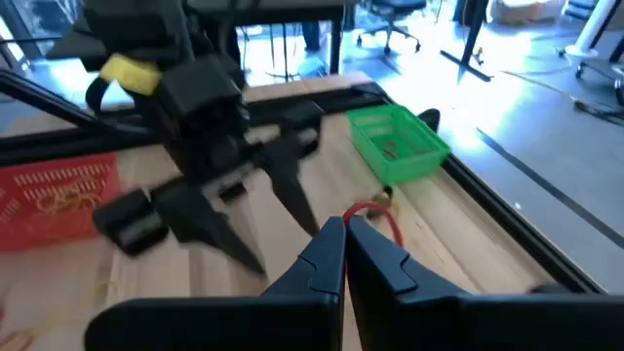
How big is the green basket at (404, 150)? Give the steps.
True span: about 16.0 cm
Opposite edges: (361, 109), (426, 175)
Apparent span = sqrt((426 - 361)^2 + (175 - 109)^2) = 93 px
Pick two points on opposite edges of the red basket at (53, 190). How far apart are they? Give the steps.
True span: about 11.1 cm
Opposite edges: (52, 160), (63, 242)
Apparent span = sqrt((63 - 52)^2 + (242 - 160)^2) = 83 px
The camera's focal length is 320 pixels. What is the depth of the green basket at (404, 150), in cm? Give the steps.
Distance from the camera = focal length * true span / apparent span = 320 * 16.0 / 93 = 55.1 cm
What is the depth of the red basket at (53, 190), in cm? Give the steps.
Distance from the camera = focal length * true span / apparent span = 320 * 11.1 / 83 = 42.8 cm
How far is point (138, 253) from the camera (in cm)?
23.2
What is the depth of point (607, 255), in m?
1.427
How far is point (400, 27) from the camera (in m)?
3.485
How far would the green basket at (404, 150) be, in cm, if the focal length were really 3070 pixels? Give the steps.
Distance from the camera = focal length * true span / apparent span = 3070 * 16.0 / 93 = 528.2 cm
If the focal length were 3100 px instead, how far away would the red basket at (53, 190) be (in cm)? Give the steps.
Distance from the camera = focal length * true span / apparent span = 3100 * 11.1 / 83 = 414.6 cm
